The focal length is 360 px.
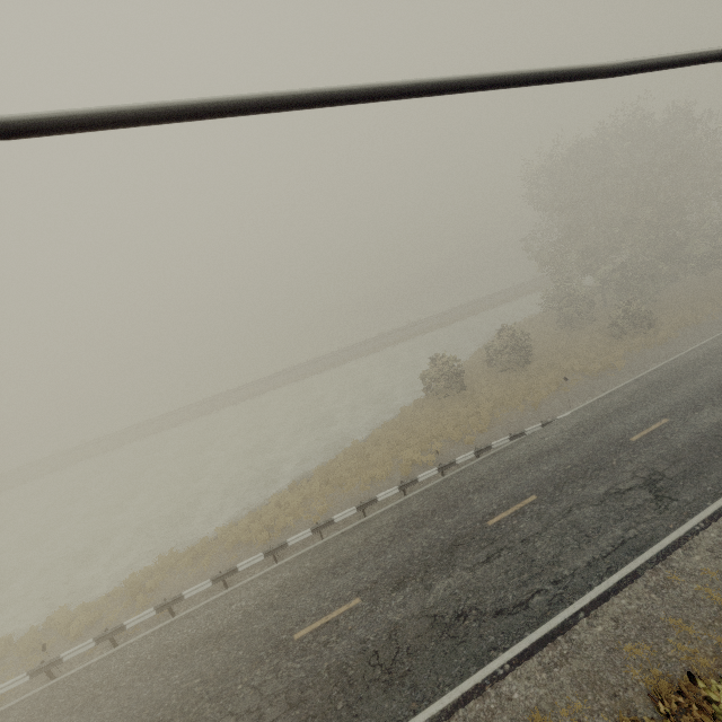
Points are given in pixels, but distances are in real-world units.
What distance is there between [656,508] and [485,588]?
6.25m

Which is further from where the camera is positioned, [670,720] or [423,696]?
[423,696]

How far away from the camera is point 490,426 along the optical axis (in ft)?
65.2

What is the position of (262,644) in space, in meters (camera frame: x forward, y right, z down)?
(11.16, -3.05, 8.77)

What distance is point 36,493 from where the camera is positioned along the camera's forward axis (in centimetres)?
3394

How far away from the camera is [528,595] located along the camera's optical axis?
10266 mm

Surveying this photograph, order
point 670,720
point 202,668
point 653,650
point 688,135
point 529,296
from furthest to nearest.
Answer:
point 529,296, point 688,135, point 202,668, point 653,650, point 670,720

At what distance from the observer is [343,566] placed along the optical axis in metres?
13.2

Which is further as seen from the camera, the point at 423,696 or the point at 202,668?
the point at 202,668

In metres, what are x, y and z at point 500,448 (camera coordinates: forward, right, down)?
(17.42, 6.72, 4.22)

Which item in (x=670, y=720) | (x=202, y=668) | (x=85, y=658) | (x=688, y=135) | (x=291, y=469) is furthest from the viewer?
(x=688, y=135)

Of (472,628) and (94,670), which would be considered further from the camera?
(94,670)

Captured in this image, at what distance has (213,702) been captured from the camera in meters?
9.95

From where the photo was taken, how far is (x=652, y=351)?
893 inches

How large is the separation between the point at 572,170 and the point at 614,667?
31.8 meters

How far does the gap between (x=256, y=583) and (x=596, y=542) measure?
11.9 m

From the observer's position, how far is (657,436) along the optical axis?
1481cm

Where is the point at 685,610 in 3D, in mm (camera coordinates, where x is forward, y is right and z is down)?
(8969, 8058, 6208)
